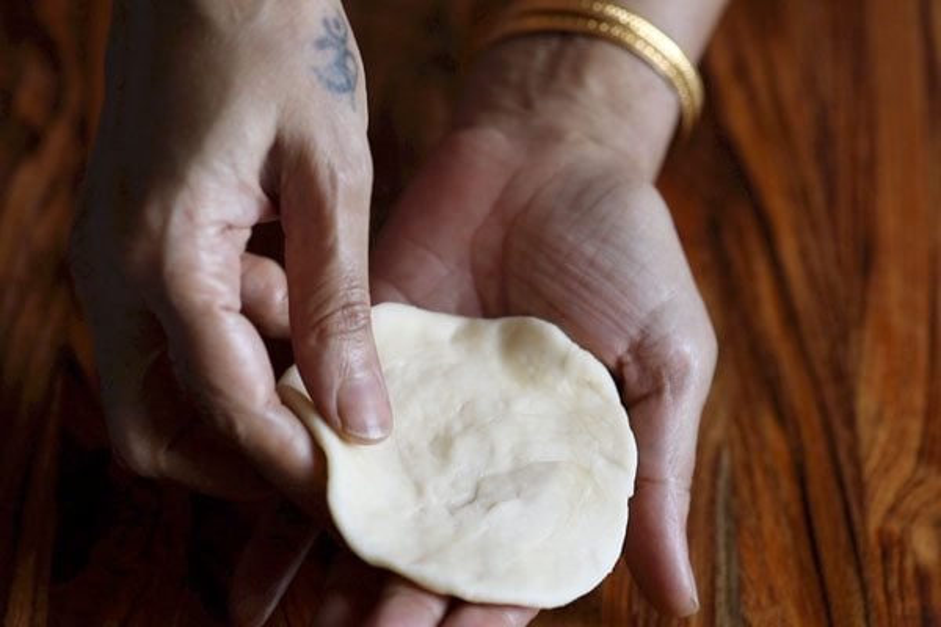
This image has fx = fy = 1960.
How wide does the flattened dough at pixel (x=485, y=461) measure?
3.5 inches

